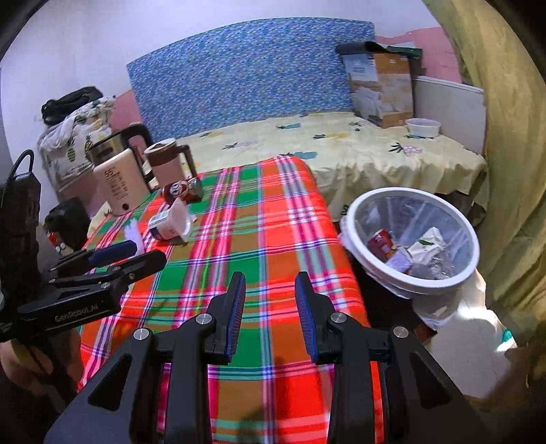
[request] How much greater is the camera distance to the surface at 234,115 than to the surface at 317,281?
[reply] 1150 mm
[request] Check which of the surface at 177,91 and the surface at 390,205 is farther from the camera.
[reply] The surface at 177,91
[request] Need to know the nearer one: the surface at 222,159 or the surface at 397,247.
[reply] The surface at 397,247
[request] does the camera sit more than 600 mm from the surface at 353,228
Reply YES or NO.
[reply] NO
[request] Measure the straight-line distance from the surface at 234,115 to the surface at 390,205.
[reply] 1371 mm
